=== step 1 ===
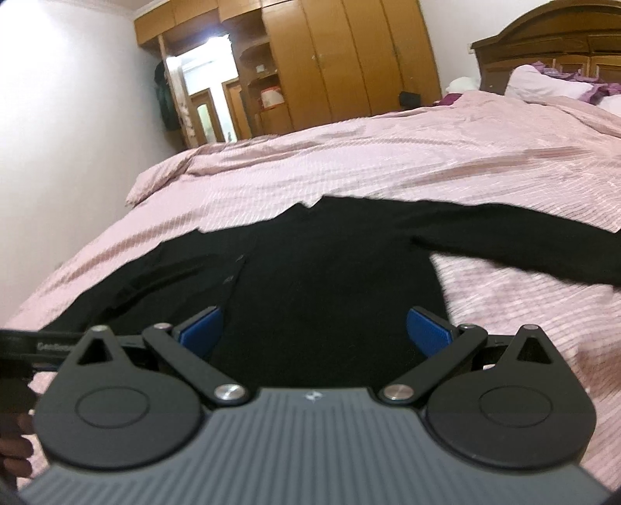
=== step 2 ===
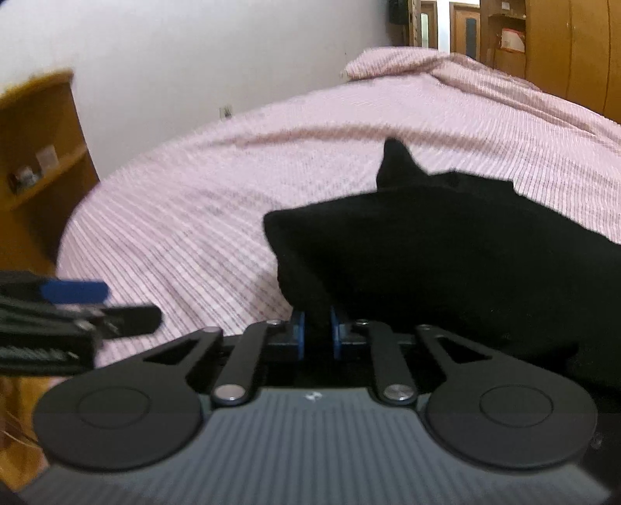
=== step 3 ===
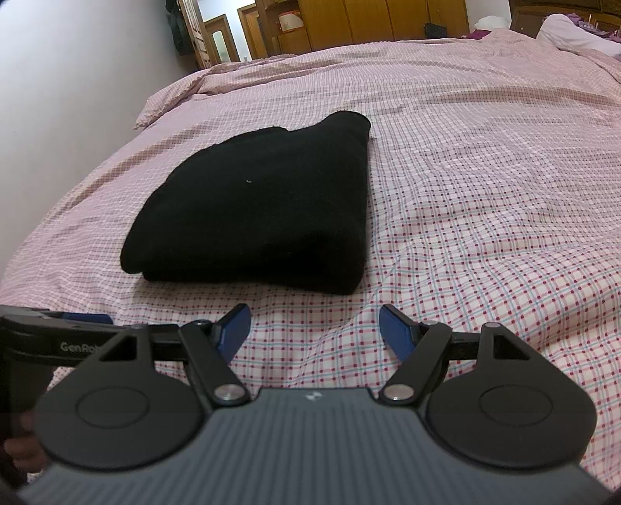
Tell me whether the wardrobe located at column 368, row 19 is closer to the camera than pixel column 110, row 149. Nope.
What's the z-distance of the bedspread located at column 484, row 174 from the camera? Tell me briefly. Somewhere near 23.2 centimeters.
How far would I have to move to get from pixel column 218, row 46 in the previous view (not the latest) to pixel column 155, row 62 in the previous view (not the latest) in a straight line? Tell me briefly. They're about 41.7 centimeters apart.
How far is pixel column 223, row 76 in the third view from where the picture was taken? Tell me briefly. Its depth is about 110.6 centimeters.
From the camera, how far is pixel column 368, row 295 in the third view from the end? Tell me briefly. About 26.4 centimeters from the camera.
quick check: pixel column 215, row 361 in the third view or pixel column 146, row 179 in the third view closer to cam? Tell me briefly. Pixel column 215, row 361 in the third view is closest.
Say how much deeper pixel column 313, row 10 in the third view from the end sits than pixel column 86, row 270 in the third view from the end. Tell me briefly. Something like 181.9 centimeters.
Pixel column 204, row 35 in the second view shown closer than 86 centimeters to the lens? Nope.
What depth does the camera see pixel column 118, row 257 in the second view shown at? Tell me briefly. The depth is 27.5 centimeters.
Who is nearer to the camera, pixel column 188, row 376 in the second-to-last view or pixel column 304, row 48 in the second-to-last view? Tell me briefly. Closer: pixel column 188, row 376 in the second-to-last view
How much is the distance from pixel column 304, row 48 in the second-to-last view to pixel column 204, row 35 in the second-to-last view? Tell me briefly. 87.3 centimeters
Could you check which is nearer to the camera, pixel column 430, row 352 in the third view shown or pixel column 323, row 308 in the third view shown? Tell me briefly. Pixel column 430, row 352 in the third view shown, by the look of it.
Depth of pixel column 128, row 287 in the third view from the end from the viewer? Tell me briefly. It's 39.1 centimeters away.
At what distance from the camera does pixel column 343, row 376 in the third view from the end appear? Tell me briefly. Roughly 19.3 centimeters from the viewpoint.
